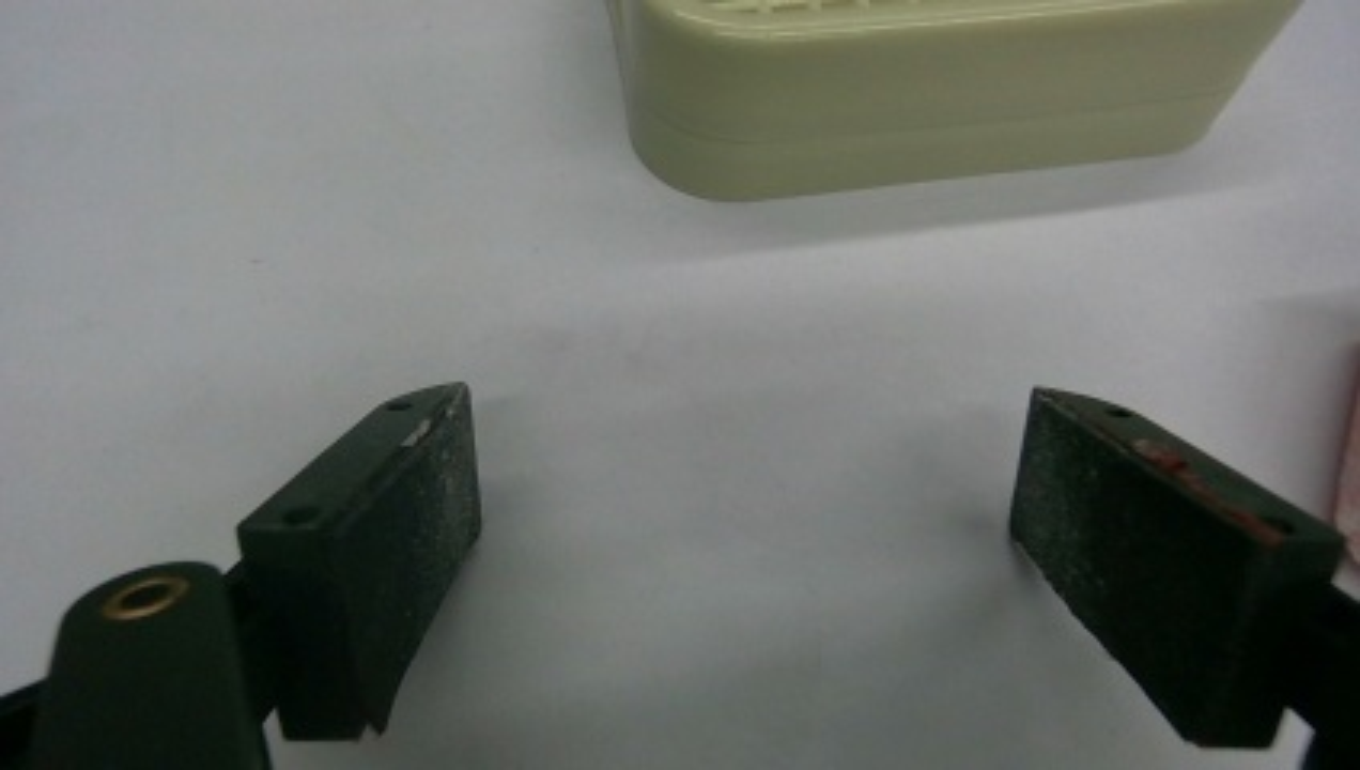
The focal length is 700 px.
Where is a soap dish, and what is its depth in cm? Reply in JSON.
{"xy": [944, 97], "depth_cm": 11.9}
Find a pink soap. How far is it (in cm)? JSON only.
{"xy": [1355, 447], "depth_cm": 10.8}
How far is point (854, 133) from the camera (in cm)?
12.3
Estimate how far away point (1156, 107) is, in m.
0.129
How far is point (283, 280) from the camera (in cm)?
12.3
